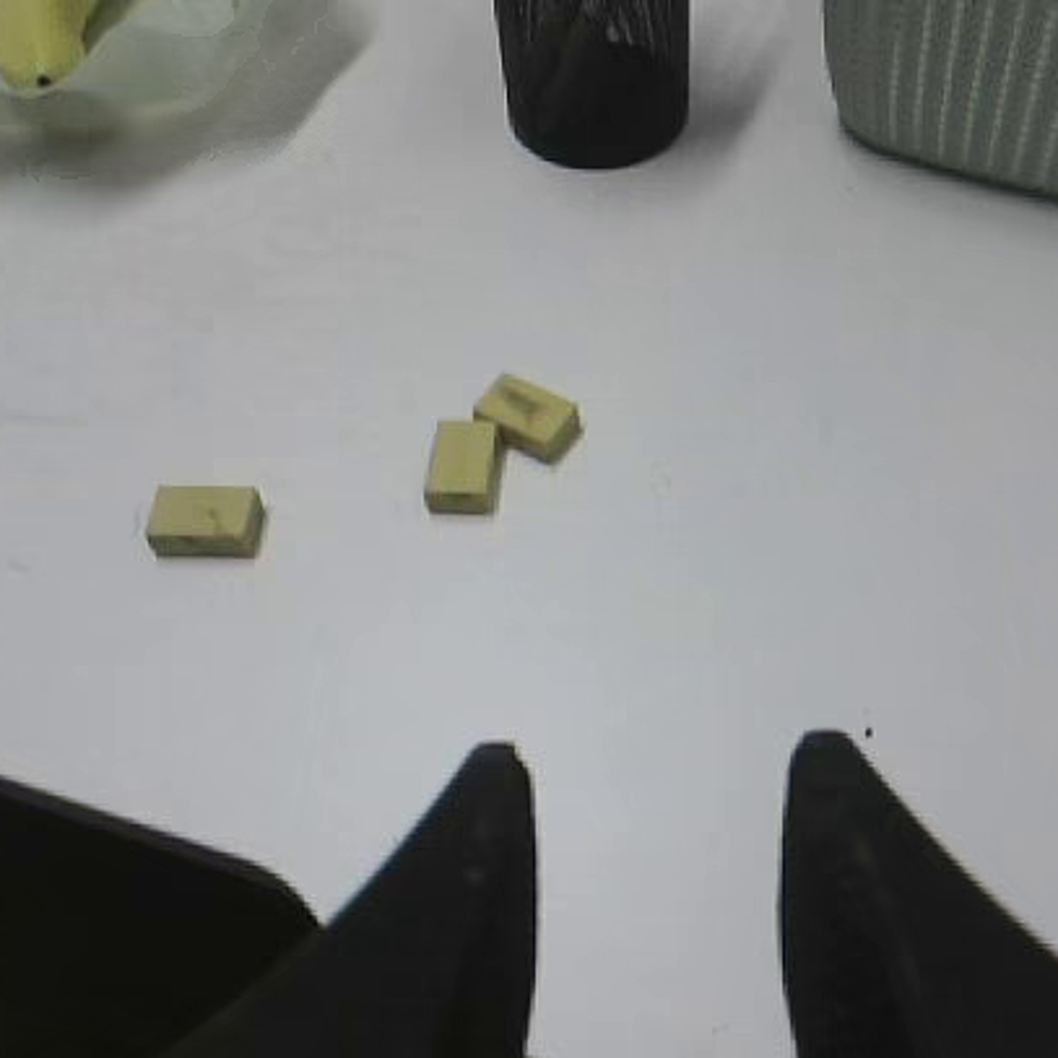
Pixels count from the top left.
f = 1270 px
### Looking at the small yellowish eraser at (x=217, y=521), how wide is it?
2.2cm

